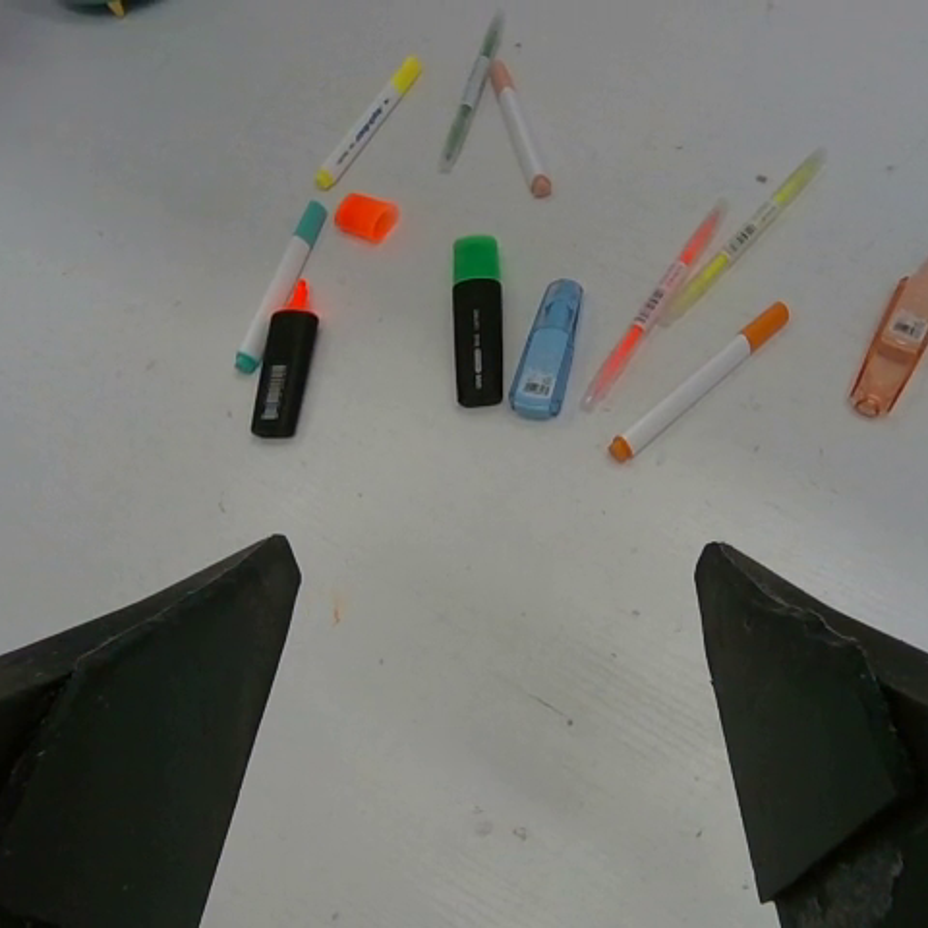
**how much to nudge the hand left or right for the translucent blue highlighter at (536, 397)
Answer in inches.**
0.4 in to the right

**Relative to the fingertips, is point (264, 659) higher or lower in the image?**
lower

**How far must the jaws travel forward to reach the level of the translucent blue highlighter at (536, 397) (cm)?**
approximately 19.1 cm

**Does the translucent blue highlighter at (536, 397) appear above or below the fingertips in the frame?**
above

